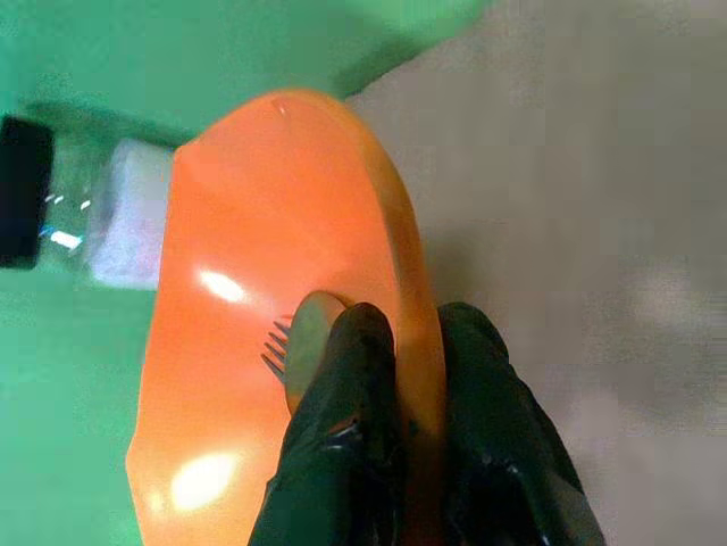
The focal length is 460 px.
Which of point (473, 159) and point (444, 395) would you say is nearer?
point (444, 395)

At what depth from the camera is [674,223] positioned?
0.14 m

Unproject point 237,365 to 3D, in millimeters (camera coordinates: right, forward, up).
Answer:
(-56, 203, -43)

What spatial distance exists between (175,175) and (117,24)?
79mm

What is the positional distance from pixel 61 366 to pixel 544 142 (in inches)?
15.68

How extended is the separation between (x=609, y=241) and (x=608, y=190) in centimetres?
1.7

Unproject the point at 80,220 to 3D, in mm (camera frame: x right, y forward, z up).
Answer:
(-178, 286, 30)

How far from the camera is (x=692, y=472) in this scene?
12.4 cm

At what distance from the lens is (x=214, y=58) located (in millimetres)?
226

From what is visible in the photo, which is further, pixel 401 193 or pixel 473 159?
pixel 473 159

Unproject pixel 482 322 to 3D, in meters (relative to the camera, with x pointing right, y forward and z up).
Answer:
(0.020, 0.078, -0.009)

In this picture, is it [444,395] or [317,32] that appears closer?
[444,395]

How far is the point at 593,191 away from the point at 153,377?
0.20m

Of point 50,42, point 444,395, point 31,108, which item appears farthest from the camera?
point 31,108

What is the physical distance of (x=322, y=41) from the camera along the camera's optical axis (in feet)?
0.69

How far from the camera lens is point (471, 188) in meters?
0.20

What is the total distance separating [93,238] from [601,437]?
0.30 m

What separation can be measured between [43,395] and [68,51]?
0.28m

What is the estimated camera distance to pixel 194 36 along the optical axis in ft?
0.69

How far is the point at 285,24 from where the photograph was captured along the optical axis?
201mm

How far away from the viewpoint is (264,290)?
7.66 inches

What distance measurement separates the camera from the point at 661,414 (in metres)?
0.13

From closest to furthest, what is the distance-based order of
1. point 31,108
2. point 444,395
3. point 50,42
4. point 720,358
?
point 444,395 < point 720,358 < point 50,42 < point 31,108
